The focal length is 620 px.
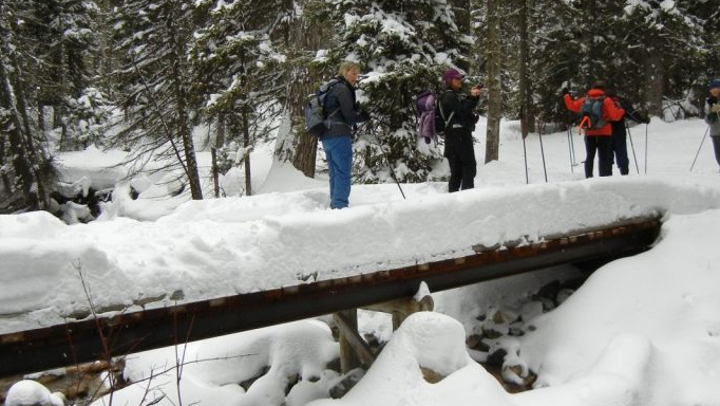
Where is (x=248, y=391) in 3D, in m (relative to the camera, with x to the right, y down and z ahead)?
(-1.45, 2.45, 7.92)

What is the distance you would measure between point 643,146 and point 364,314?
37.7 feet

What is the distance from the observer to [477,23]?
26.9 meters

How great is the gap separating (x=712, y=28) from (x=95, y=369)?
21442mm

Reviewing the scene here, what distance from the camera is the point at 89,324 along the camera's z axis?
4.99 meters

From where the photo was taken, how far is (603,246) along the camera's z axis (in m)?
8.88

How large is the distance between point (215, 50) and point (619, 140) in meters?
8.32

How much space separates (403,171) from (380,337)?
3.67m

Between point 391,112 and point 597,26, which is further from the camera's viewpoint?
point 597,26

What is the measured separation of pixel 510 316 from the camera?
949 centimetres

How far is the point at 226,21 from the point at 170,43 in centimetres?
165

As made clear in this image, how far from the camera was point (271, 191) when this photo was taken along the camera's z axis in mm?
10477

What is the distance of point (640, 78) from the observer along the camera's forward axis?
21956mm

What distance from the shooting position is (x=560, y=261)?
852cm

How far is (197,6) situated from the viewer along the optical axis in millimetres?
13832

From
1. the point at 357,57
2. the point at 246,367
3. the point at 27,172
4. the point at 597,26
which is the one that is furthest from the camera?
the point at 597,26

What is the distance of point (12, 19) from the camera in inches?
648

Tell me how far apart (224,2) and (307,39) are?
279 centimetres

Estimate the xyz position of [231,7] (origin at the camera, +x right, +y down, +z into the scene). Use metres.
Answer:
(-2.76, -4.18, 13.14)

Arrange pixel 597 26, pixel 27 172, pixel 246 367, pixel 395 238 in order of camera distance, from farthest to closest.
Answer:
pixel 597 26 → pixel 27 172 → pixel 246 367 → pixel 395 238

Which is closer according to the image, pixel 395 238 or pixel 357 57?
pixel 395 238

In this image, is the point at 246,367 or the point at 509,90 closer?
the point at 246,367

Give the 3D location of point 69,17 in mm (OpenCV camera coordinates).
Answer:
(-10291, -6561, 21220)
